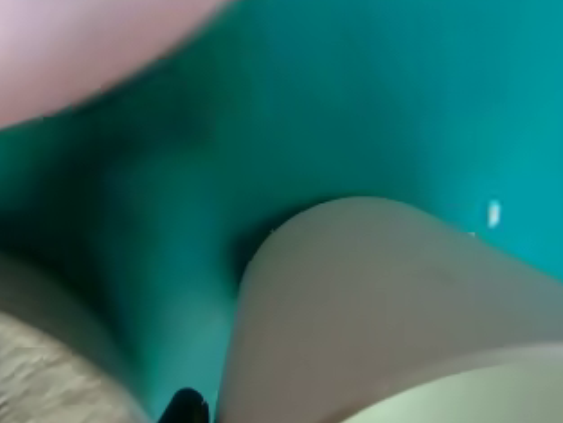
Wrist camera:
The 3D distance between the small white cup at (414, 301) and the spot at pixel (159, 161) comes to 8.1 centimeters.
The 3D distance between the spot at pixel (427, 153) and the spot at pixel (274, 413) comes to 9.9 centimeters.
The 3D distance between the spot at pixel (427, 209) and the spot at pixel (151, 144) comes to 7.2 centimeters.
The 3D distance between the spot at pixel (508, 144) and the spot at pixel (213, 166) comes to 7.5 centimeters.
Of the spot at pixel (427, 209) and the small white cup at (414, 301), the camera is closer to the small white cup at (414, 301).
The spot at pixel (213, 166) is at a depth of 14.0 centimeters.
